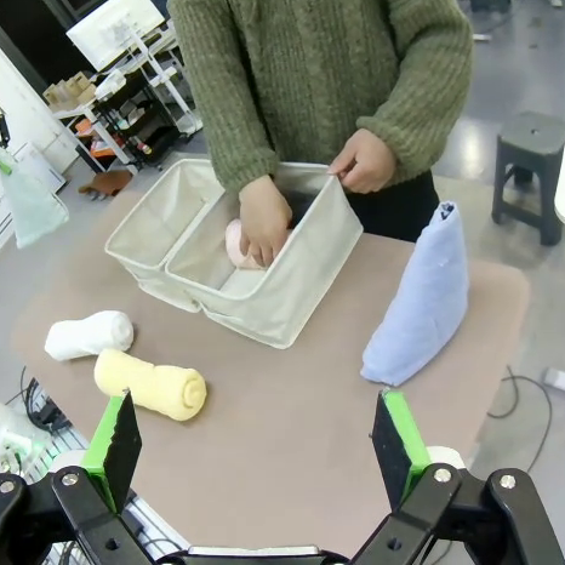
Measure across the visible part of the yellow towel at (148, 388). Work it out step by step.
Real size: about 7.4 cm
Endpoints: (144, 407), (154, 365)
Apparent size = sqrt((154 - 144)^2 + (407 - 365)^2) = 43 px
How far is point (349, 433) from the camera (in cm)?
57.3
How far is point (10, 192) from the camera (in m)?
0.729
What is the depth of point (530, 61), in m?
2.222
